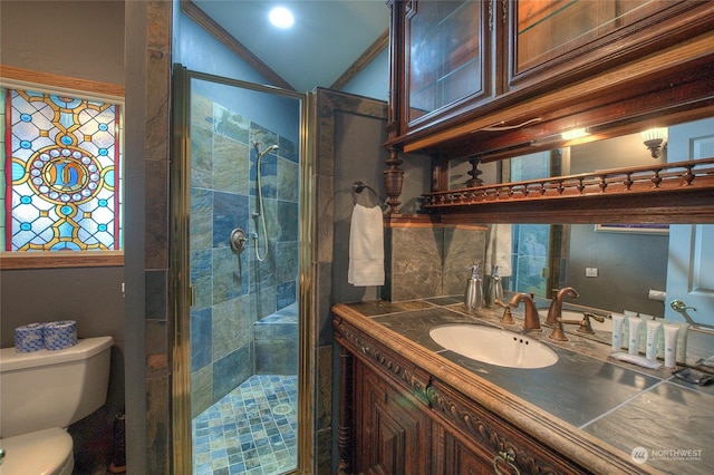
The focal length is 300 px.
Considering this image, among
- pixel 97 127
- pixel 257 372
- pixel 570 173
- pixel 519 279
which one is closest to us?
pixel 570 173

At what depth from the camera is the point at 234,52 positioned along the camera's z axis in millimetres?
2020

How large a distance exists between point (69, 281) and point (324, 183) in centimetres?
137

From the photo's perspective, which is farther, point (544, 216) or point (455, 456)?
point (544, 216)

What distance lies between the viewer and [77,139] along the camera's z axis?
5.15 feet

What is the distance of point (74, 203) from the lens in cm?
156

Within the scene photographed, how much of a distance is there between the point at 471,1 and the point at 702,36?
2.31ft

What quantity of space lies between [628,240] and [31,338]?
2.37m

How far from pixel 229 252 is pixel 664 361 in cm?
213

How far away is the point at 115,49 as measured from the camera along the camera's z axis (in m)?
1.59

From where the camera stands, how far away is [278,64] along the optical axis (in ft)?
7.20

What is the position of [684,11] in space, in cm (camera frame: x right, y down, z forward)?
(66, -45, 61)

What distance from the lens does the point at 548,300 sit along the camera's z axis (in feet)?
3.85

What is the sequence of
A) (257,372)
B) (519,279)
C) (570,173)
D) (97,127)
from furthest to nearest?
(257,372) > (97,127) > (519,279) > (570,173)

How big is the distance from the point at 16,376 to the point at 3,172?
3.07 feet

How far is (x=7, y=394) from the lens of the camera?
127 cm

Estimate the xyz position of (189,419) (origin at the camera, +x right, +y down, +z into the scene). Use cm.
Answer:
(-73, 79, 132)

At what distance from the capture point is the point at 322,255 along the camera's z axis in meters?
1.42

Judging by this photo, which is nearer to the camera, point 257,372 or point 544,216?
point 544,216

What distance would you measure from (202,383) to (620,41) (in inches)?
86.5

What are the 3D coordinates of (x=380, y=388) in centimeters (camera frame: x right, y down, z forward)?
(9, 56, 113)

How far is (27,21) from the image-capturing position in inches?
57.1

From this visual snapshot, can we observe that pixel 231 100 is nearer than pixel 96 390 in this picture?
No
